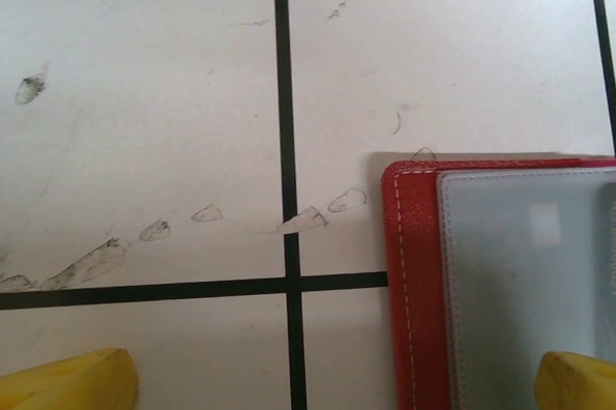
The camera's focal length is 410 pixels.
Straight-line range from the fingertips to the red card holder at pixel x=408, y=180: 50 mm.
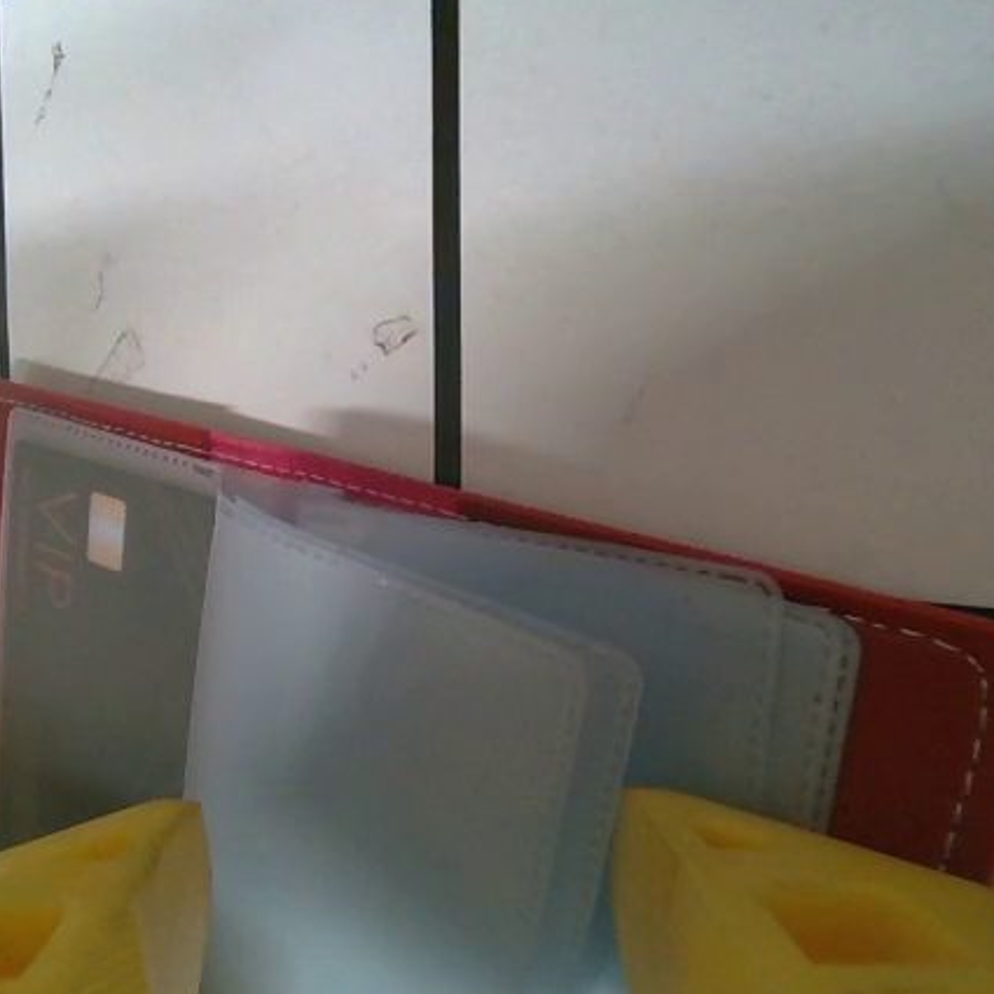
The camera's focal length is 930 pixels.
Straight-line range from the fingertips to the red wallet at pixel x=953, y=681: 53 mm.
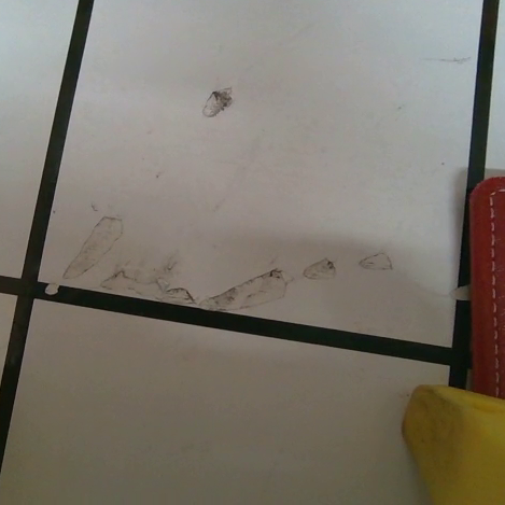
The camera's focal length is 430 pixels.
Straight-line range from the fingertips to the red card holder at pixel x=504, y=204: 79 mm.
